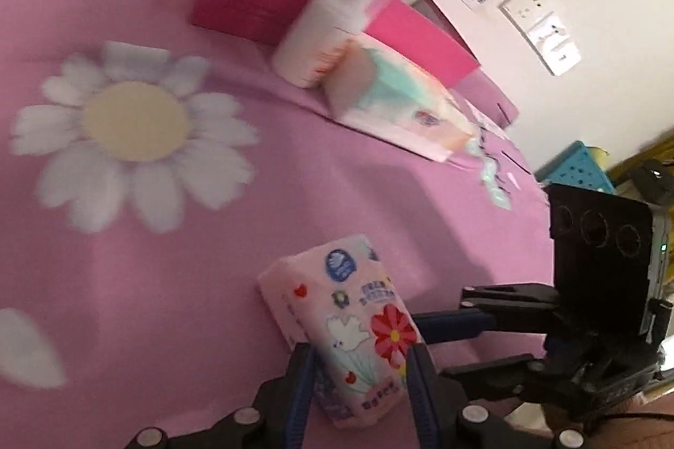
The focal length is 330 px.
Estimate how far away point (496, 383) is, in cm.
11.5
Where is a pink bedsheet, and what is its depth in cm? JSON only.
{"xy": [105, 283], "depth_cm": 9.0}
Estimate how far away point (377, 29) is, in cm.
22.6
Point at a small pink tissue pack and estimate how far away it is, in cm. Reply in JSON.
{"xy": [347, 324], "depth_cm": 11.6}
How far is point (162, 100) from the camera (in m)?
0.133
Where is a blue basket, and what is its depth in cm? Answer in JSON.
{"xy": [578, 164], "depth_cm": 80.2}
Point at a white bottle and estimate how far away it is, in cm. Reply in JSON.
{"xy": [319, 42], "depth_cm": 18.6}
